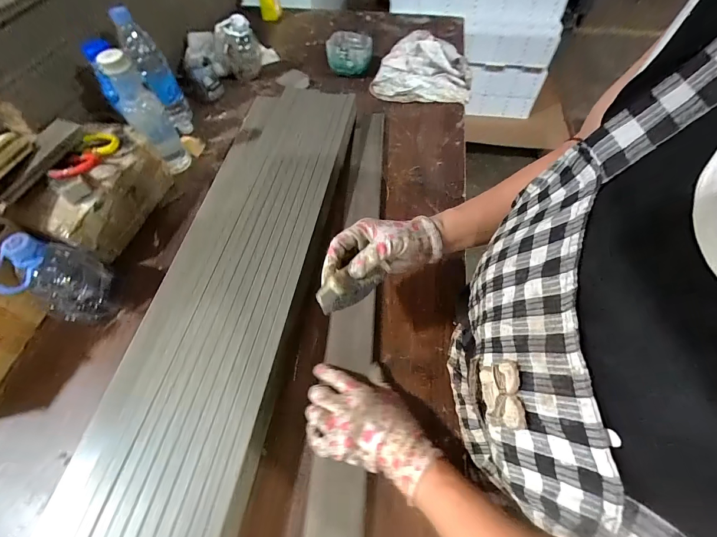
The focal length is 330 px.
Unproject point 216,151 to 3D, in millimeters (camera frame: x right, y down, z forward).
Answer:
(-291, -240, 680)

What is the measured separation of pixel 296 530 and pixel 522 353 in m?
0.321

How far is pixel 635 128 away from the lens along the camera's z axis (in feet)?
0.652

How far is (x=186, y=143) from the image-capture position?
68.0cm

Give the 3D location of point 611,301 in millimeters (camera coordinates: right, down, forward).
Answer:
(139, 18, 182)

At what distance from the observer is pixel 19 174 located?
0.489 meters

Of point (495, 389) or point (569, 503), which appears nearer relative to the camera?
point (569, 503)

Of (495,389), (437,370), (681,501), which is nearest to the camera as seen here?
(681,501)

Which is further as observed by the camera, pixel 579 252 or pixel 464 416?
pixel 464 416

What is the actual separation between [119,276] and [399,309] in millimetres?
441

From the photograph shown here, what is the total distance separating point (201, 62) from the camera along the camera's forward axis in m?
0.754

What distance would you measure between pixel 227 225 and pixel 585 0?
2224 mm

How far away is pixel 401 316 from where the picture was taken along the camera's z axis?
49.0 cm

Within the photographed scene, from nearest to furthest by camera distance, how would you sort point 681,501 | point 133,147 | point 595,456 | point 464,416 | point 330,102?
point 681,501 < point 595,456 < point 464,416 < point 133,147 < point 330,102

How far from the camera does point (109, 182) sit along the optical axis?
1.695 ft

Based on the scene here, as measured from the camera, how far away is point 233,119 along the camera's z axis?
0.751m

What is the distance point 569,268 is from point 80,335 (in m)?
0.613

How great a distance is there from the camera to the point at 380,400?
15.04 inches

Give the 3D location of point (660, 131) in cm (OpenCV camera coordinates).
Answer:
(17.0, -7.8, 18.8)

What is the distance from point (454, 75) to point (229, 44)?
1.700 feet

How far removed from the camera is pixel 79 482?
0.388 meters

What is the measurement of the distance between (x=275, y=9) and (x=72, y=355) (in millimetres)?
1083
